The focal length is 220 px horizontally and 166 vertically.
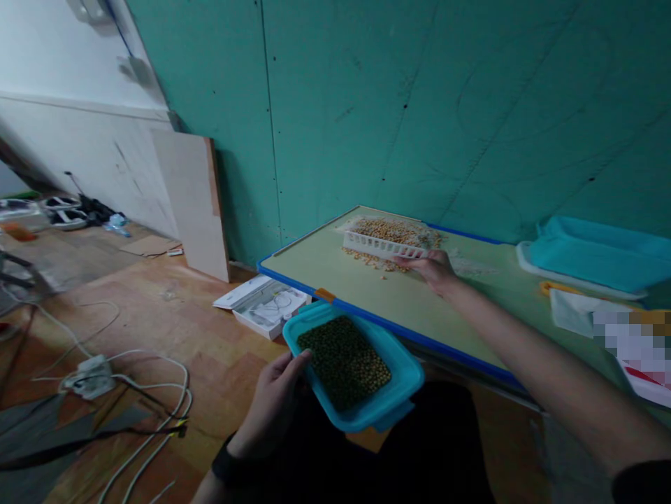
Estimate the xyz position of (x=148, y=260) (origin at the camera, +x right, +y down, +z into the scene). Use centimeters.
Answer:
(-124.2, 7.1, 143.3)

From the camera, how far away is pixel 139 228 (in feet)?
6.045

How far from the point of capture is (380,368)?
385 mm

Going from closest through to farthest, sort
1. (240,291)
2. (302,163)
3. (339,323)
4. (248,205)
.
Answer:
(339,323) → (302,163) → (248,205) → (240,291)

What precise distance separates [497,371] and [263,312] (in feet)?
3.216

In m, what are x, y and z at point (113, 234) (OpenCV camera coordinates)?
(-1.804, -0.189, 1.742)

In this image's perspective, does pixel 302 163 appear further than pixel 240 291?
No

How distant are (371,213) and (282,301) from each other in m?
0.780

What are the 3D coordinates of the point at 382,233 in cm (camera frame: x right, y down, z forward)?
(11.7, -6.2, 53.8)

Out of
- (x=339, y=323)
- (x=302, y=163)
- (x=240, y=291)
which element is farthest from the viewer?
(x=240, y=291)

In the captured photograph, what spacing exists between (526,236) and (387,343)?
1.700 feet

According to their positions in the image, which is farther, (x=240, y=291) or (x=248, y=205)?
(x=240, y=291)

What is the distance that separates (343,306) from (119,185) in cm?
205.1

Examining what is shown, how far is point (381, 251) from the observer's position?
39.4cm

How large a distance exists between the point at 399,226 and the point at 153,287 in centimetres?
144.0

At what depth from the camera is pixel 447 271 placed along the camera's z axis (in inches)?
13.27

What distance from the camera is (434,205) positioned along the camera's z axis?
611 mm

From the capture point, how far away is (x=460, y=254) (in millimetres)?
507

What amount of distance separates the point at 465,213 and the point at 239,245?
1.182 m

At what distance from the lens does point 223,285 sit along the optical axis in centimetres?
130.6

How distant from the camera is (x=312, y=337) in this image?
0.411 m

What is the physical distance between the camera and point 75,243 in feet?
5.284

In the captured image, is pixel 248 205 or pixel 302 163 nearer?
pixel 302 163
